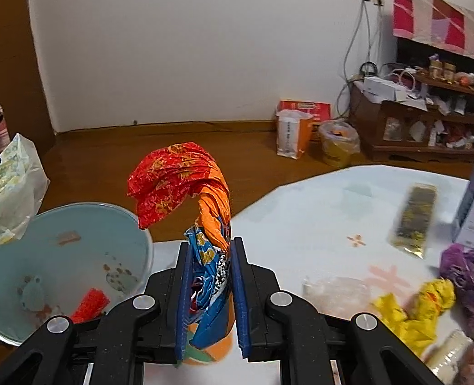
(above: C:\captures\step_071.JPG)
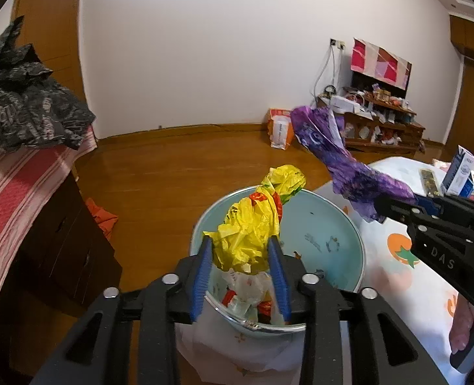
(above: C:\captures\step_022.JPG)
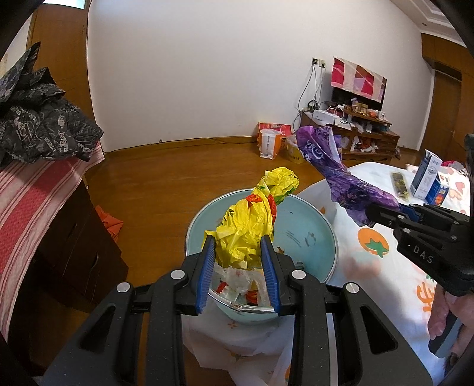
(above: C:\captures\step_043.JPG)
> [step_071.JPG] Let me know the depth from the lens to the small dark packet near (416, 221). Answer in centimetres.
27 centimetres.
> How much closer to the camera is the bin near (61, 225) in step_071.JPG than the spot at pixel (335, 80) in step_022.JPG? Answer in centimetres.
132 centimetres.
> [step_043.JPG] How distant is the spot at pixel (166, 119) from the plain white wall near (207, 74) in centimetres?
65 centimetres.
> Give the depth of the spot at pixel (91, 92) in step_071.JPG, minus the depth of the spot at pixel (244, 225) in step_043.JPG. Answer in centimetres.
175 centimetres.
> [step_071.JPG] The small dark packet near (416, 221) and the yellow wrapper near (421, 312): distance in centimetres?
13 centimetres.
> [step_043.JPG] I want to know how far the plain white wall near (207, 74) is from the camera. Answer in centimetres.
150 centimetres.
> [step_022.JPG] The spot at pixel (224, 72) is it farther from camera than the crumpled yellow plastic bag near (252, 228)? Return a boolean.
True
